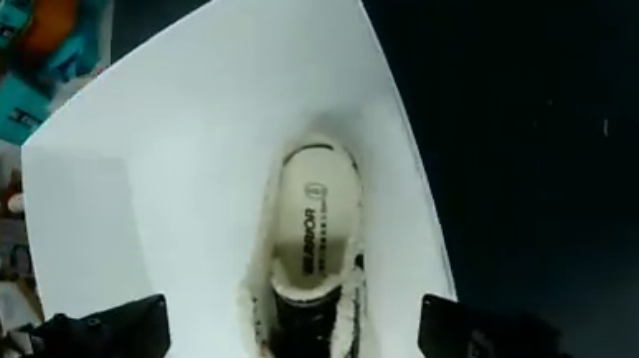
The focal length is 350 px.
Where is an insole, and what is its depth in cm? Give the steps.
Pixel: (317, 213)
Opposite edges: (278, 215), (357, 221)
Span in the image = sqrt((357 - 278)^2 + (221 - 215)^2) = 79 px
True span: about 6.1 cm
Depth = focal length * true span / span in the image = 350 * 6.1 / 79 = 27.0 cm
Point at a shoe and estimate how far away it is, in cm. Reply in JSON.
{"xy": [302, 296], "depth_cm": 20.6}
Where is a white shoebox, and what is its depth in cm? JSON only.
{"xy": [147, 170], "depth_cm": 35.6}
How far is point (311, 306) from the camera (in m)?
0.20
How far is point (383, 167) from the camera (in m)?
0.27
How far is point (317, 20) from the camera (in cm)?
21.0
